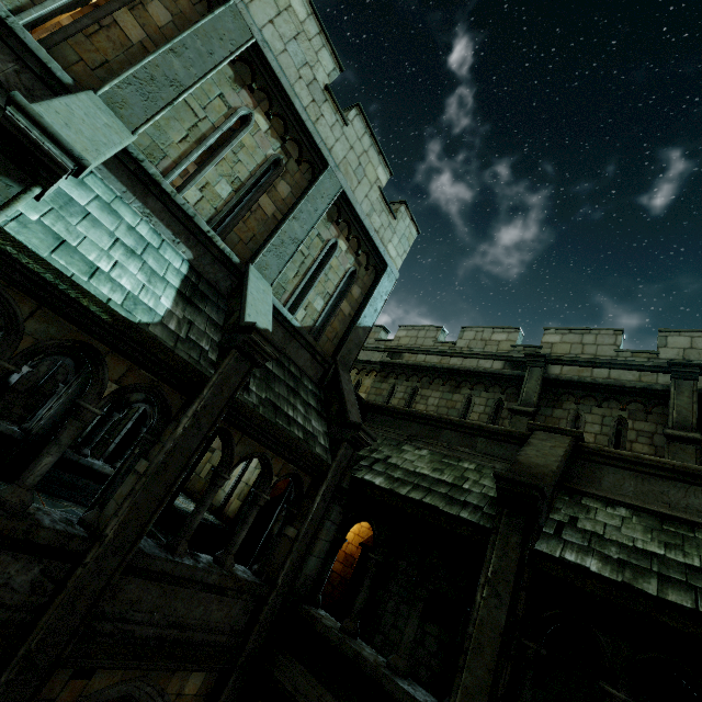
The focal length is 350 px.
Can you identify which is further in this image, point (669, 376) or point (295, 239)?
point (669, 376)

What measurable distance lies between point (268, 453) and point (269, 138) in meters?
6.34

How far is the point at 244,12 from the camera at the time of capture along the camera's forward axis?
6.45m

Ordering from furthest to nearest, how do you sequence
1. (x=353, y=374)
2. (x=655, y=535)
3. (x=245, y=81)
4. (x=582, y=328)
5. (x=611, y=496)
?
(x=353, y=374) > (x=582, y=328) > (x=245, y=81) > (x=611, y=496) > (x=655, y=535)

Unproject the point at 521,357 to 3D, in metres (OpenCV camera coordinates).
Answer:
(5.74, 0.20, 11.81)

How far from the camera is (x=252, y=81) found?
6887mm

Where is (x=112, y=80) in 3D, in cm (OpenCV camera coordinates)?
(-341, -386, 501)

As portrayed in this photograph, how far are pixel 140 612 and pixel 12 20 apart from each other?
25.2ft

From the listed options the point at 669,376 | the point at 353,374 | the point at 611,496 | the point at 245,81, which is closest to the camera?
the point at 611,496

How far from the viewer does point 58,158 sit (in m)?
3.41

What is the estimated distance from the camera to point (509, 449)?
7.44 metres

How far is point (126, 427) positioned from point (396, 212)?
12186 millimetres

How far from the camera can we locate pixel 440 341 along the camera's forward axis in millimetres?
14195

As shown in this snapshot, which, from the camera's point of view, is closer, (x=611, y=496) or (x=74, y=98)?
(x=74, y=98)

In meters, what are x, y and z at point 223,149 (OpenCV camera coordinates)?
(-2.38, -3.75, 6.54)

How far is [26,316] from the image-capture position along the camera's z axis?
3.80 meters

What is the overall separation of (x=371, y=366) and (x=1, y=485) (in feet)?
39.1

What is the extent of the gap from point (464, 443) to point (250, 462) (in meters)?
9.43

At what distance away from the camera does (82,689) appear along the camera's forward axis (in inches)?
169

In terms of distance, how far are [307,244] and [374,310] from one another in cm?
274

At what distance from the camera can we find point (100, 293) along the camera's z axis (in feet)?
13.3

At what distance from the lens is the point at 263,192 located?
7230 mm

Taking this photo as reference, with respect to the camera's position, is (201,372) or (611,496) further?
(611,496)
